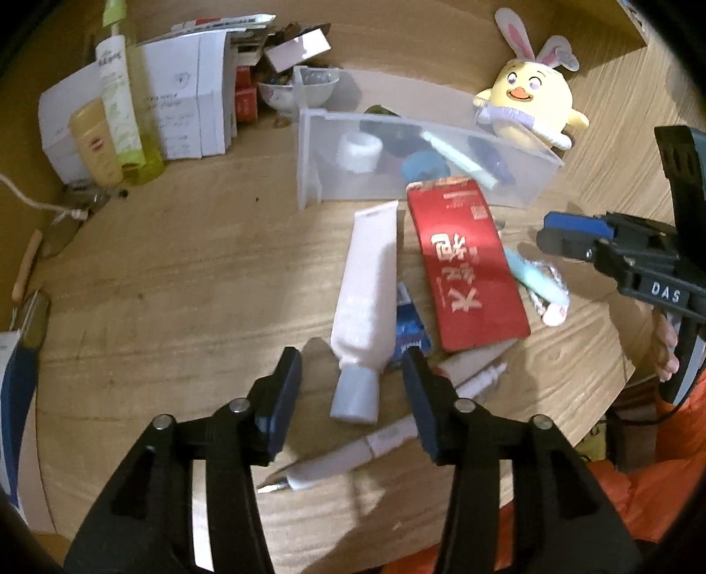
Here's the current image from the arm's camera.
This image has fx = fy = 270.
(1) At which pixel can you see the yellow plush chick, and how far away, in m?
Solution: (529, 110), 0.289 m
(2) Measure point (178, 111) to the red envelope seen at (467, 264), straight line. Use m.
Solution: 0.279 m
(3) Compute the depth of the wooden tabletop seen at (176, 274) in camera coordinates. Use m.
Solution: 0.151 m
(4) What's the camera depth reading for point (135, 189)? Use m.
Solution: 0.193 m
